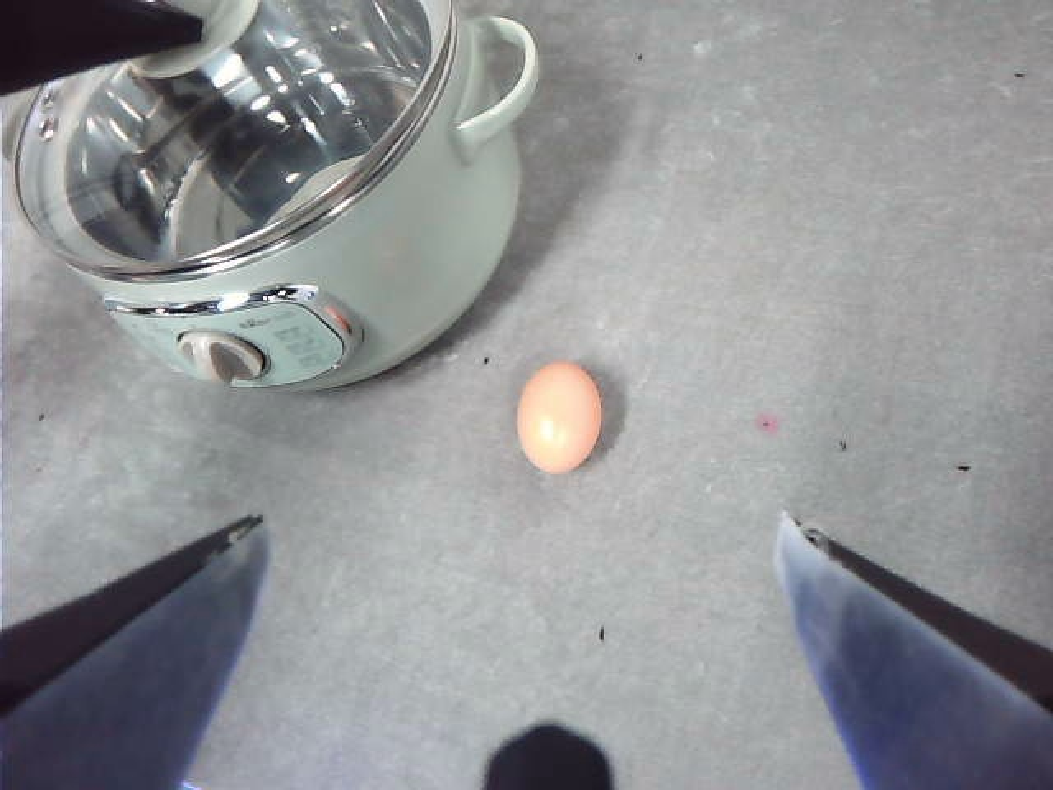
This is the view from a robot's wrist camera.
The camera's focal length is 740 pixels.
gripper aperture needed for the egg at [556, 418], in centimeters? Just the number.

4.2

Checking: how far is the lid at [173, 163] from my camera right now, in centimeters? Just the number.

45.4

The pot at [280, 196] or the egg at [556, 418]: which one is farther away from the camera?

pot

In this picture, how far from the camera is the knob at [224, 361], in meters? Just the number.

0.362

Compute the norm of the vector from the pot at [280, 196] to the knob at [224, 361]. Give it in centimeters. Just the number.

16.7

